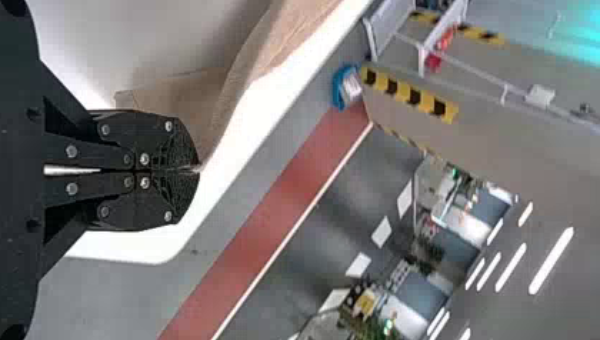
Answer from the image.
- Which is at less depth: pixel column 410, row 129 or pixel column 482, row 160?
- pixel column 482, row 160
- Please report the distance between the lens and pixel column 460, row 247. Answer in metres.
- 12.97 m
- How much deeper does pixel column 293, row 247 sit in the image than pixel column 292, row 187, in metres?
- 0.78 m
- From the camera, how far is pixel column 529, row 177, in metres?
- 2.09 m
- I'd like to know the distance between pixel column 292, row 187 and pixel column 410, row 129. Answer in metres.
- 1.13 m
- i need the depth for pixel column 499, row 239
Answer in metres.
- 10.67 m
